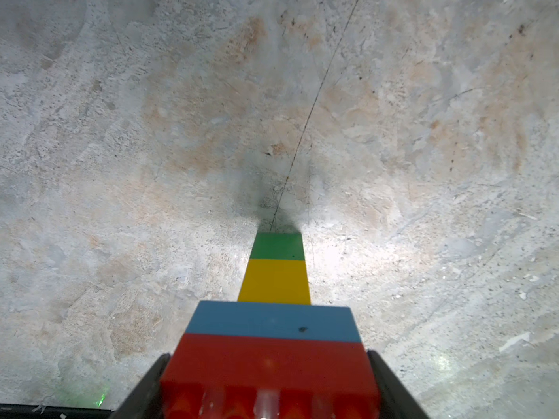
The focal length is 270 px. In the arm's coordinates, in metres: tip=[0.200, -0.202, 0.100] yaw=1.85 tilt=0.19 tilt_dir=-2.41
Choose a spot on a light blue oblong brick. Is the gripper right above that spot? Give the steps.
Light blue oblong brick: at (237, 319)
Spot straight below the gripper: (269, 362)
Error right in the picture: about -0.012 m
Error up in the picture: about 0.011 m
Picture right, in the arm's axes = (cos(yaw), sin(yaw)) = (cos(1.85), sin(1.85)) = (-0.276, 0.961)
Picture up, in the arm's axes = (-sin(yaw), cos(yaw)) = (-0.961, -0.276)
Move = error right * picture right + error up * picture up = -0.012 * (-0.276, 0.961) + 0.011 * (-0.961, -0.276) = (-0.007, -0.015) m
New position = tip + move = (0.200, -0.202) + (-0.007, -0.015) = (0.193, -0.217) m
Distance to move = sqrt((-0.007)^2 + (-0.015)^2) = 0.017 m
Lined up (within 0.02 m)? 0.017 < 0.02, so yes
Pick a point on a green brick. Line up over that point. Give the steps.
Green brick: at (274, 245)
Spot straight below the gripper: (269, 362)
Error right in the picture: about -0.004 m
Error up in the picture: about 0.009 m
Picture right, in the arm's axes = (cos(yaw), sin(yaw)) = (cos(1.85), sin(1.85)) = (-0.276, 0.961)
Picture up, in the arm's axes = (-sin(yaw), cos(yaw)) = (-0.961, -0.276)
Move = error right * picture right + error up * picture up = -0.004 * (-0.276, 0.961) + 0.009 * (-0.961, -0.276) = (-0.008, -0.006) m
New position = tip + move = (0.200, -0.202) + (-0.008, -0.006) = (0.192, -0.208) m
Distance to move = sqrt((-0.008)^2 + (-0.006)^2) = 0.010 m
Lined up already (within 0.02 m)? 0.010 < 0.02, so yes
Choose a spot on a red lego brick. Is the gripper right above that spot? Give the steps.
Red lego brick: at (232, 382)
Spot straight below the gripper: (269, 362)
Error right in the picture: about -0.009 m
Error up in the picture: about 0.011 m (measured in the arm's xy plane; from this camera angle, the point appears below the landing spot)
Picture right, in the arm's axes = (cos(yaw), sin(yaw)) = (cos(1.85), sin(1.85)) = (-0.276, 0.961)
Picture up, in the arm's axes = (-sin(yaw), cos(yaw)) = (-0.961, -0.276)
Move = error right * picture right + error up * picture up = -0.009 * (-0.276, 0.961) + 0.011 * (-0.961, -0.276) = (-0.008, -0.012) m
New position = tip + move = (0.200, -0.202) + (-0.008, -0.012) = (0.192, -0.214) m
Distance to move = sqrt((-0.008)^2 + (-0.012)^2) = 0.014 m
Lined up (within 0.02 m)? 0.014 < 0.02, so yes
